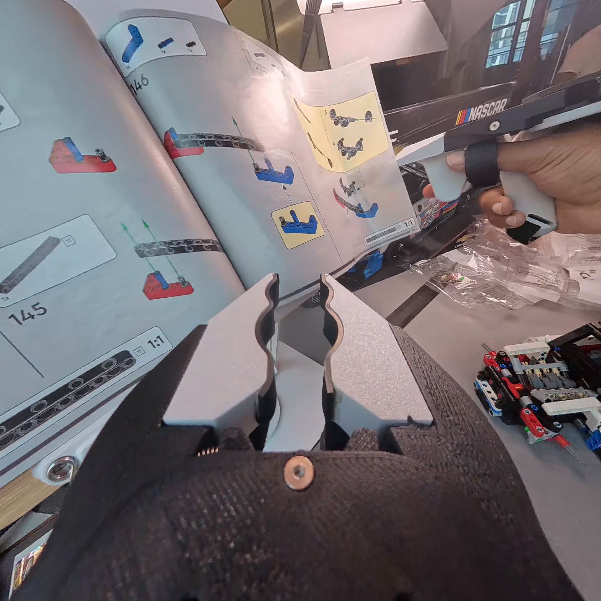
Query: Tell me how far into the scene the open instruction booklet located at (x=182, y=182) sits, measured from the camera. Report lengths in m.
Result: around 0.156 metres
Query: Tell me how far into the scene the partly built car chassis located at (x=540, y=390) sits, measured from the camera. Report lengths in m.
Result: around 0.241 metres
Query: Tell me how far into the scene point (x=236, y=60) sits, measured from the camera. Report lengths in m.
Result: around 0.181 metres
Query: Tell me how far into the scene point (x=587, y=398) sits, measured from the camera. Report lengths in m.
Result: around 0.215 metres
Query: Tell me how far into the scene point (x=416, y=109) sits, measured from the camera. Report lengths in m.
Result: around 0.345 metres
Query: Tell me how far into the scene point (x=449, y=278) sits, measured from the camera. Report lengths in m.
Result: around 0.433 metres
